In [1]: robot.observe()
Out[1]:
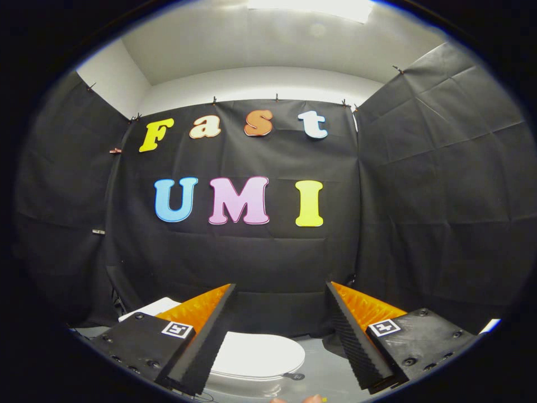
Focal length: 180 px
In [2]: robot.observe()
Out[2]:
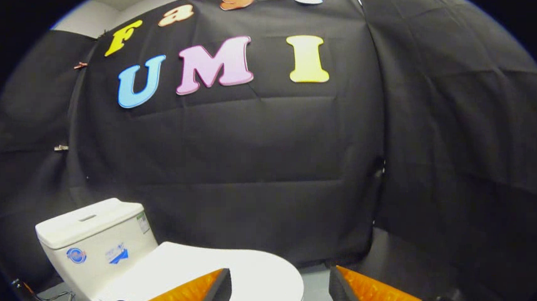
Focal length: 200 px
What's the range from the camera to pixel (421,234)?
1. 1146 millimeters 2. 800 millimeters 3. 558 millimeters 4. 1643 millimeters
3
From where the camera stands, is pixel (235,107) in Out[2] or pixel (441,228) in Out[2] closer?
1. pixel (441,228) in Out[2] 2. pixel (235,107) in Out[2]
1
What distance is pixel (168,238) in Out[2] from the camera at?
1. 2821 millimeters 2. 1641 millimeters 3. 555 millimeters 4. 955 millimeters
4
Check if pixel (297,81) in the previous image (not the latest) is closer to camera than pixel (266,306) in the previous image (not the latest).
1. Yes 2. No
2
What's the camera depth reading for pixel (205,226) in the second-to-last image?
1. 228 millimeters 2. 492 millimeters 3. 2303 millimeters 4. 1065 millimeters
4
